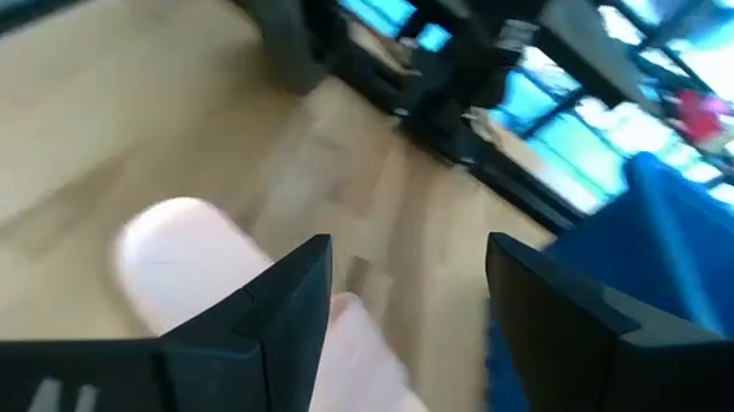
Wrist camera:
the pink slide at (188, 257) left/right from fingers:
13 cm left
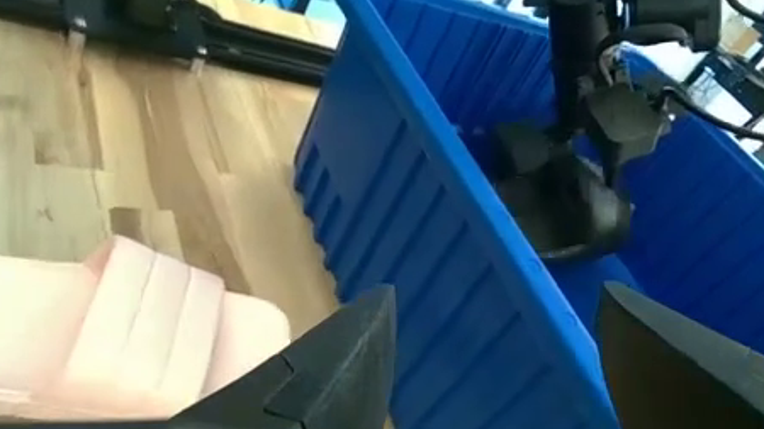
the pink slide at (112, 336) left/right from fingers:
19 cm left
